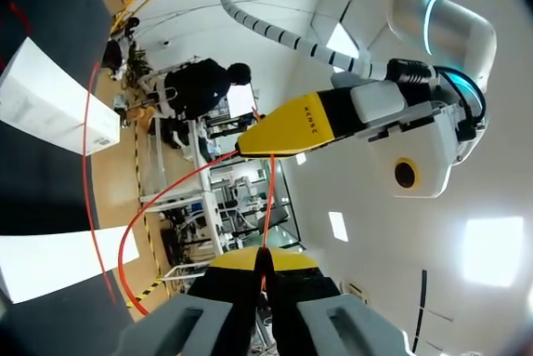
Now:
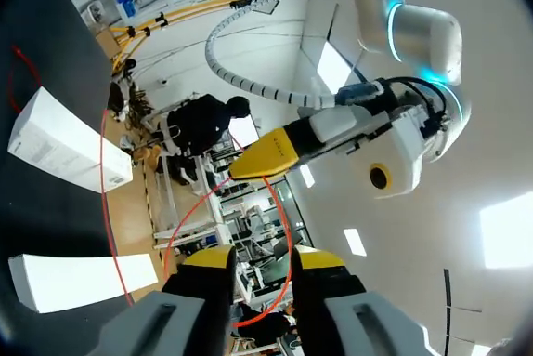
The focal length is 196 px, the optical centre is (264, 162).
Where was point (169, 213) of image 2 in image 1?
[157, 176]
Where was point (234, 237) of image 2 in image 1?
[220, 206]
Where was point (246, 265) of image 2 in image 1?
[229, 236]
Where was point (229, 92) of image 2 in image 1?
[231, 59]
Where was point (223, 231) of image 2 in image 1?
[209, 200]
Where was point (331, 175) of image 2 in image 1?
[324, 155]
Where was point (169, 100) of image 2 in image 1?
[169, 62]
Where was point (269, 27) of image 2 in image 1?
[282, 0]
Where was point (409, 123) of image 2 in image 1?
[447, 121]
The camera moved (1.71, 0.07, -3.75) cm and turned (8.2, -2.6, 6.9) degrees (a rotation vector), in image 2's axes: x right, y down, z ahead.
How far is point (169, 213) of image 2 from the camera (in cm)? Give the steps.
Match in image 1: (157, 176)
Lens distortion: too large to triangulate
Depth by eye ≈ 230.2 cm
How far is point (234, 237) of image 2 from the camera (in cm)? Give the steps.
Match in image 1: (220, 206)
Lens distortion: small
Corrected for the turn = (220, 206) rotated by (-8.2, 2.6, -6.9) degrees = (235, 241)
Disparity in y = 241 − 237 = 4 px, too small to triangulate
Depth by eye ≈ 280.7 cm
